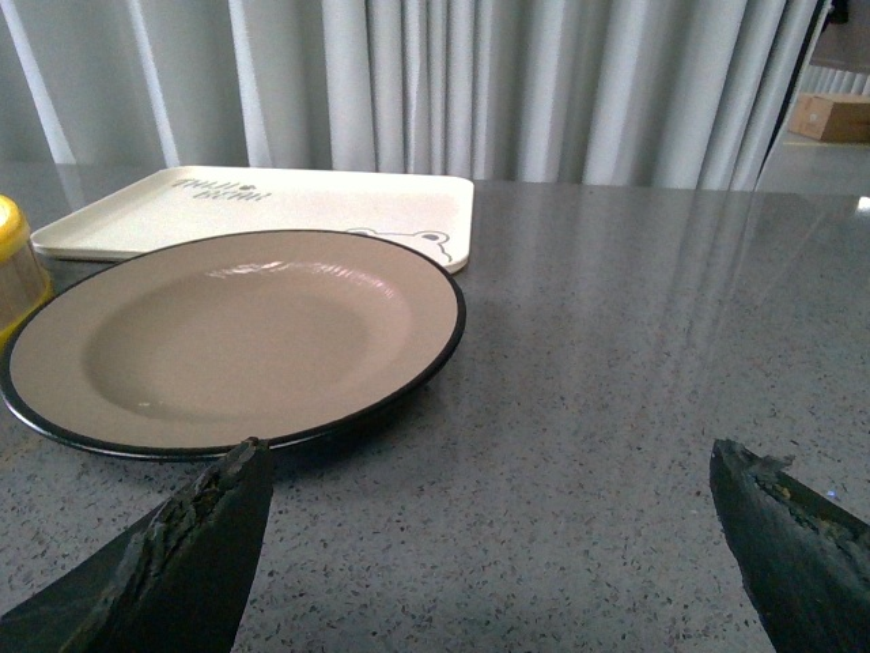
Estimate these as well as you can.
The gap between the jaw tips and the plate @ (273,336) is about 0.244 m.
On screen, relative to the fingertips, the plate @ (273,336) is higher.
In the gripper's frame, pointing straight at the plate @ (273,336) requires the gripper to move down.
